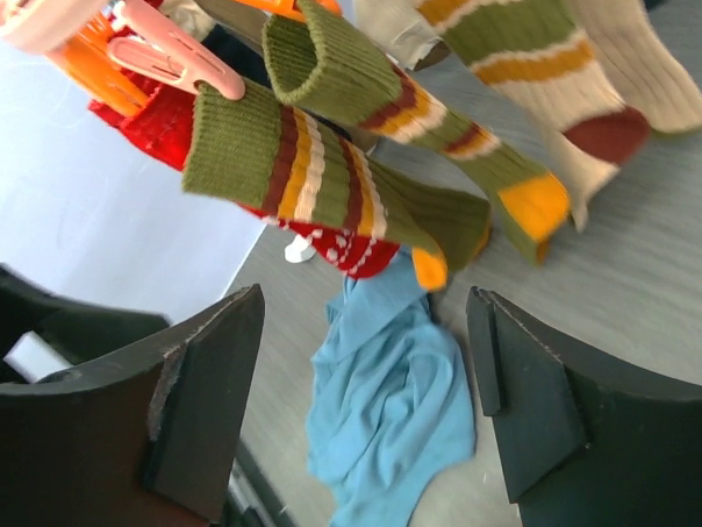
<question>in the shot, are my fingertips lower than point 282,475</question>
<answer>No.</answer>
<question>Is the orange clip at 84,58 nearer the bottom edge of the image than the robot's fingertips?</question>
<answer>No.</answer>
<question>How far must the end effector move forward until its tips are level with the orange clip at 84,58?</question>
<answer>0.14 meters.</answer>
